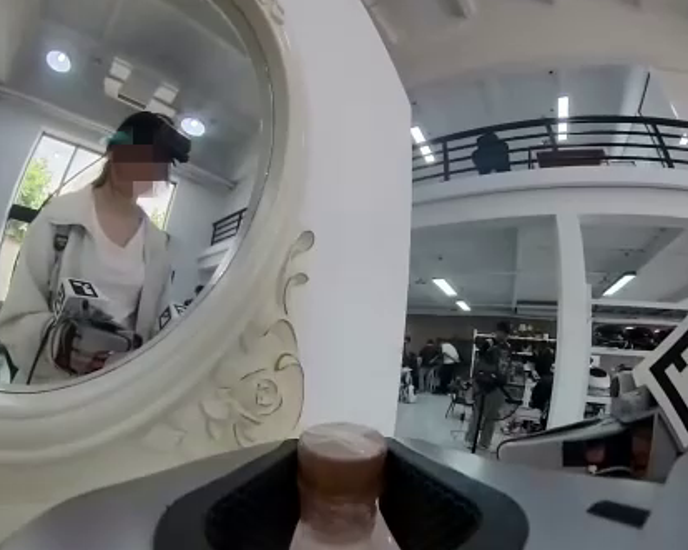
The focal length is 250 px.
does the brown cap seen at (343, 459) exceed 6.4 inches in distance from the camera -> no
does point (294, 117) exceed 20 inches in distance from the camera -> no
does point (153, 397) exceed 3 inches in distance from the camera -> yes
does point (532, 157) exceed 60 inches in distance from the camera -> yes
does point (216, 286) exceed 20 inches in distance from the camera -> no
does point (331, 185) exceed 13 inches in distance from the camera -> yes
